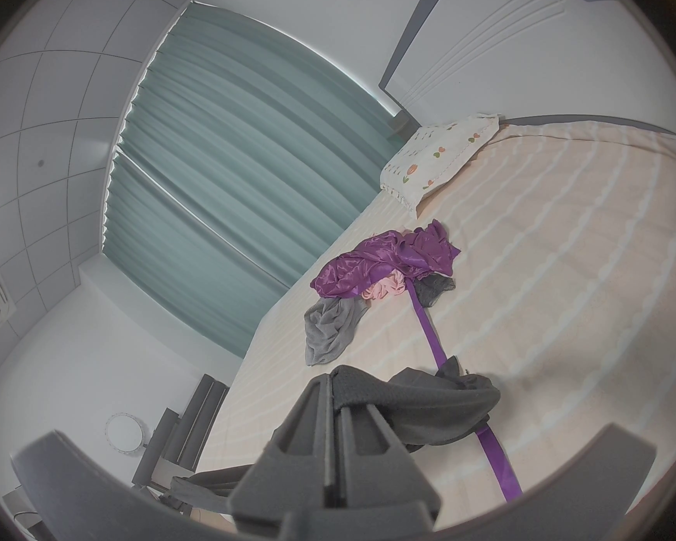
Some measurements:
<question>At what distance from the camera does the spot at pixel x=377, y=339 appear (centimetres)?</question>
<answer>42.5 cm</answer>
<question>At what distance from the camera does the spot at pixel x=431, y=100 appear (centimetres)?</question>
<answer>67.5 cm</answer>
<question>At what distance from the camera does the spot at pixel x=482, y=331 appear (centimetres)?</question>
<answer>24.8 cm</answer>
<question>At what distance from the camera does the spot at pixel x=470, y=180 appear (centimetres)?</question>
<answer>48.5 cm</answer>
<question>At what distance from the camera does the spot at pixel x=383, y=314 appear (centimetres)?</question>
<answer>46.4 cm</answer>
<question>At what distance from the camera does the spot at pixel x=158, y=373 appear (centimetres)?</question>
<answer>183.9 cm</answer>
